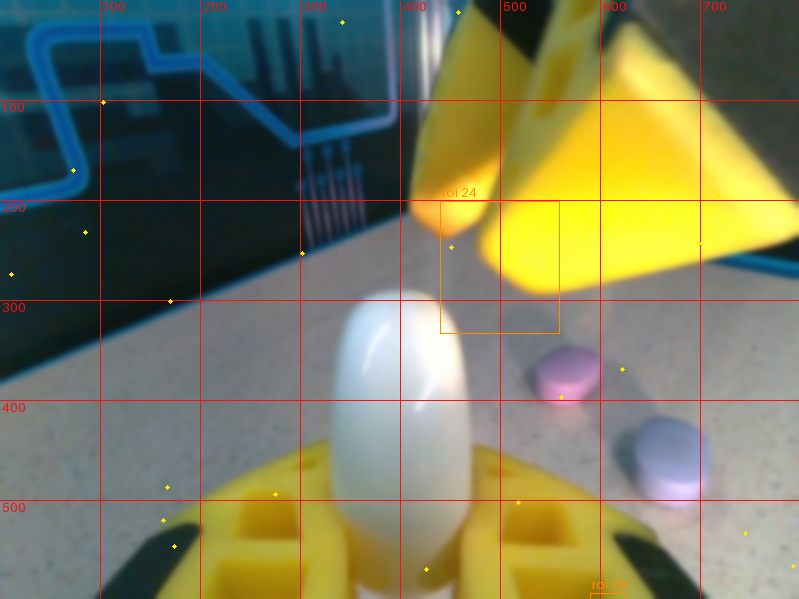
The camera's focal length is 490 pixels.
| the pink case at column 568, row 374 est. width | 51 mm |
